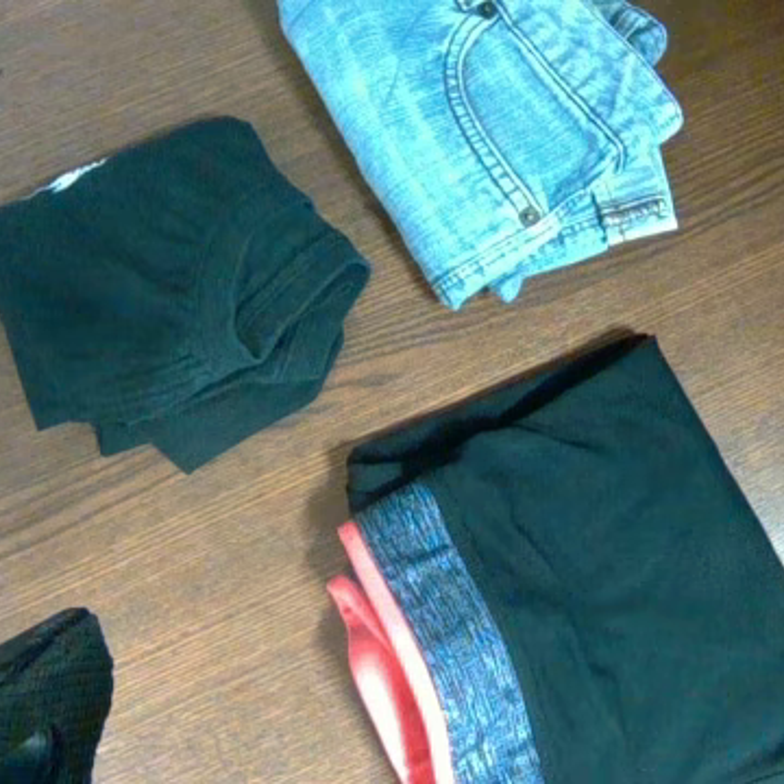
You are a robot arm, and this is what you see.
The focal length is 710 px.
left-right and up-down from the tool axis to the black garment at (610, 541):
0.079 metres right and 0.134 metres down
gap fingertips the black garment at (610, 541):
0.257 metres
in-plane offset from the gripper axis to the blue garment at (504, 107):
0.029 metres right and 0.053 metres up
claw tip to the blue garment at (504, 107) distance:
0.312 metres
